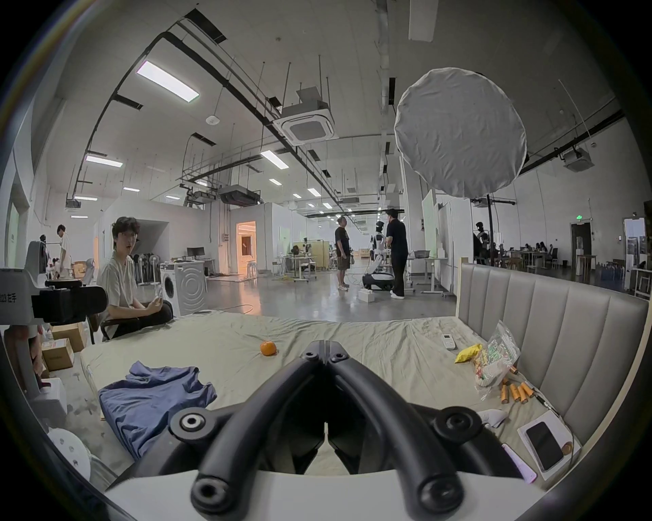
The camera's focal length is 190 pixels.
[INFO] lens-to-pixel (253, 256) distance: 7.80 metres.
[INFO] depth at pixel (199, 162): 6.52 metres.
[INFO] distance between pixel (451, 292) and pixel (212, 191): 9.02 metres.
